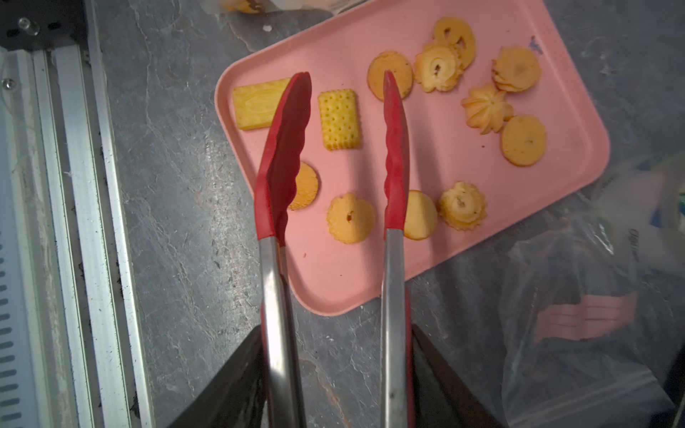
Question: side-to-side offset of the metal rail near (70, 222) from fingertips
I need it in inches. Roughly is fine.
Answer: Left: 9 inches.

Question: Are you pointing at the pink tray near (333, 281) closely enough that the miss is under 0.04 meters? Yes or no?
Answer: No.

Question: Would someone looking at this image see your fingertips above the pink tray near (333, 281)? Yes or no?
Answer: No.

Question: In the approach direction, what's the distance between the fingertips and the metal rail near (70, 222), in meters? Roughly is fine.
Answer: Approx. 0.12 meters.

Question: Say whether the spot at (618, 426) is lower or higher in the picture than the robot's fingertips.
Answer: Lower.

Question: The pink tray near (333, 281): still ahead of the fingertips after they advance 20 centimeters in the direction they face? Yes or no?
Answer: No.

